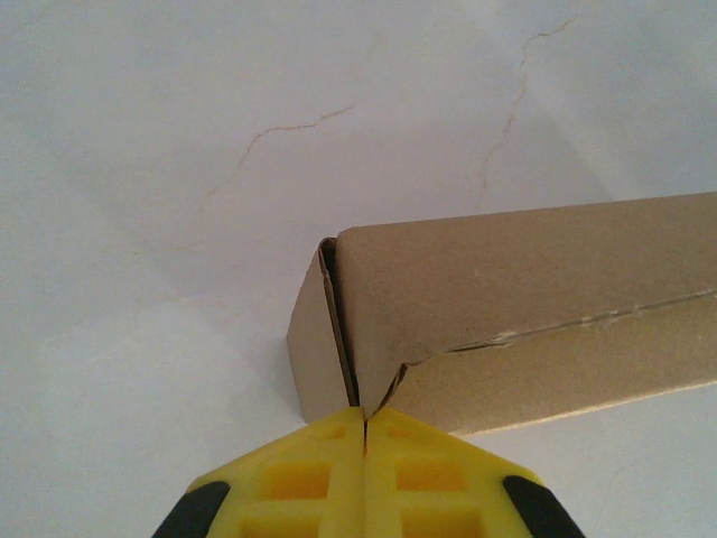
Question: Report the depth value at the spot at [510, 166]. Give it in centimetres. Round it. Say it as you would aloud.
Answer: Thirty-two centimetres.

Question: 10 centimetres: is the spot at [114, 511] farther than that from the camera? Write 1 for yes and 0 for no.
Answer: 1

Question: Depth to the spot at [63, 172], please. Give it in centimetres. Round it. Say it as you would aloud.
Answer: Twenty-five centimetres.

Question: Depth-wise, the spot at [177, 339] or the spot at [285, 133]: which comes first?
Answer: The spot at [177, 339].

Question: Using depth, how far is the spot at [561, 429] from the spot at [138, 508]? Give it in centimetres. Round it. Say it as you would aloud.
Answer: Twenty-four centimetres.

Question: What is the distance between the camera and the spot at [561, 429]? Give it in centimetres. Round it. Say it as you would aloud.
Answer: Twenty-seven centimetres.

